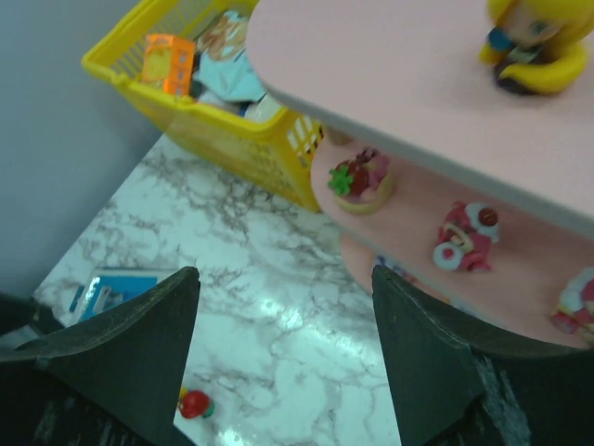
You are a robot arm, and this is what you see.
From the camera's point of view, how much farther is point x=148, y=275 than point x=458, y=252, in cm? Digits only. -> 33
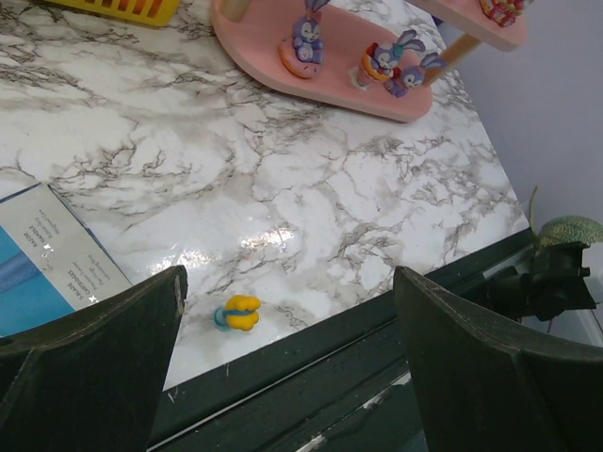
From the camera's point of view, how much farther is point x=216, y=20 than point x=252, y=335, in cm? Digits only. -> 7
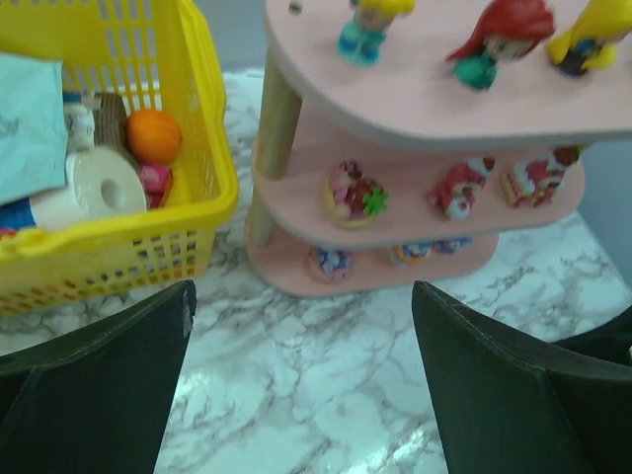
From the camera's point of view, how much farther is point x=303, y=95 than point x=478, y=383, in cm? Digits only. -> 13
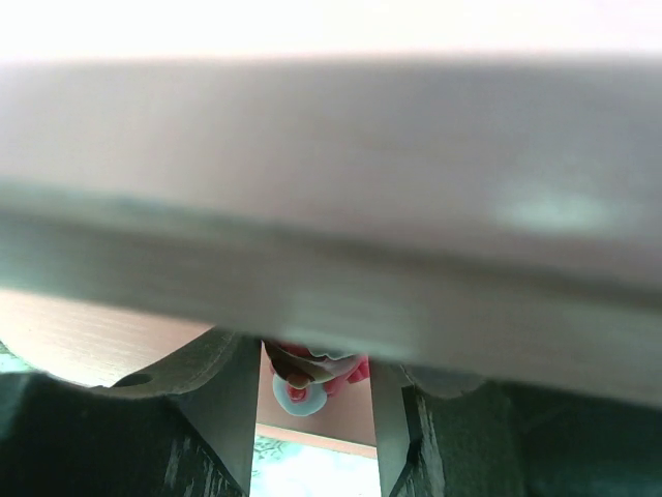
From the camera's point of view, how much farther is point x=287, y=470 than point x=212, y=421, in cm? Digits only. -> 26
